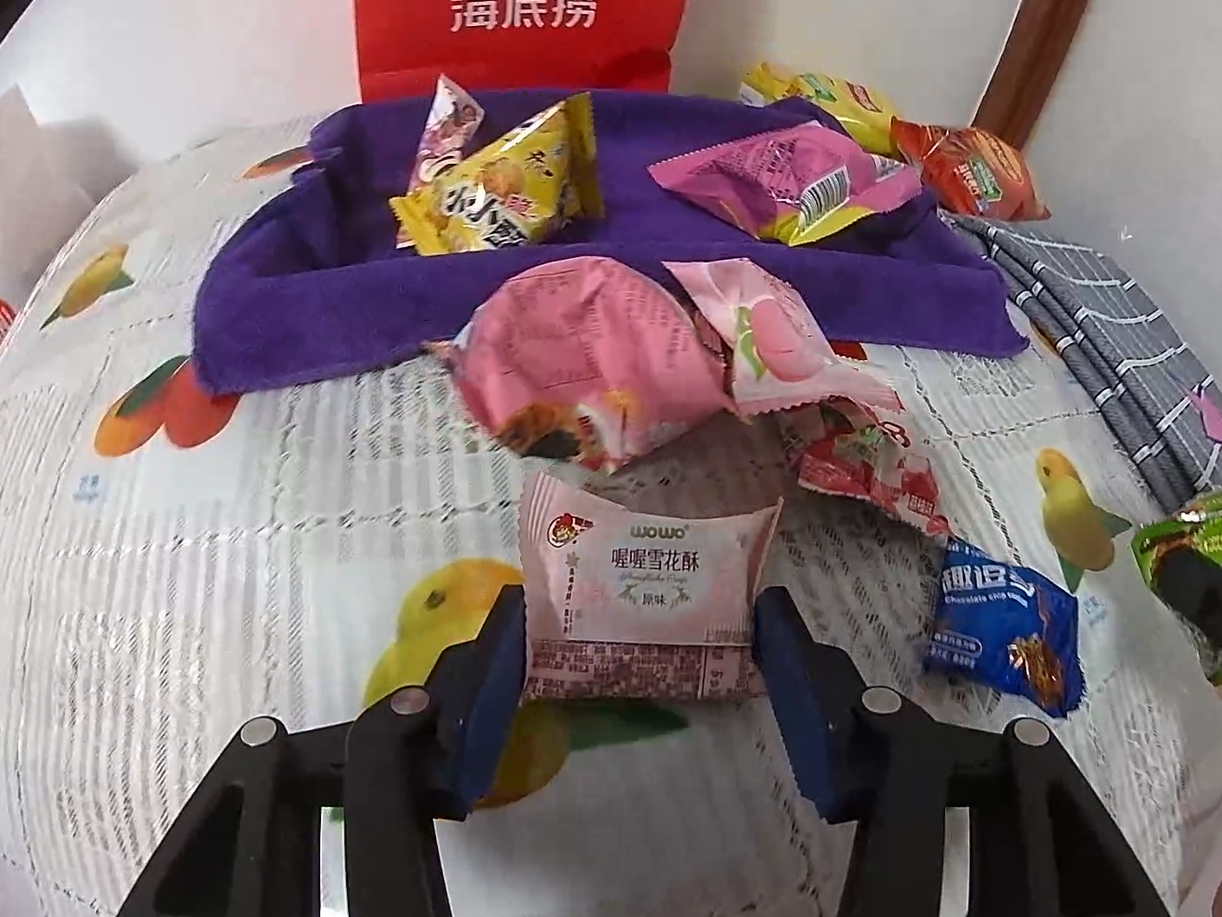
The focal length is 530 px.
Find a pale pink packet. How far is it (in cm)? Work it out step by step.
Location: (640, 605)
Edge pixels: (628, 696), (649, 515)
Span in pixels = √((649 − 628)² + (696 − 515)²) = 182 px
Physical span ≈ 4.2 cm
Distance from the camera = focal length × physical span / span in pixels = 530 × 4.2 / 182 = 12.2 cm
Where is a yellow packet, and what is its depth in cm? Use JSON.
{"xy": [520, 187], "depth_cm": 17.6}
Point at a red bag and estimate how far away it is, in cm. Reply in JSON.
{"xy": [588, 11], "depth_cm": 25.6}
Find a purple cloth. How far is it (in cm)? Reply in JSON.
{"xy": [308, 293], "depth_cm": 13.9}
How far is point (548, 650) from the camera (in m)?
0.111
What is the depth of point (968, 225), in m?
0.297
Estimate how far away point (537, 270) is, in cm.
13.6
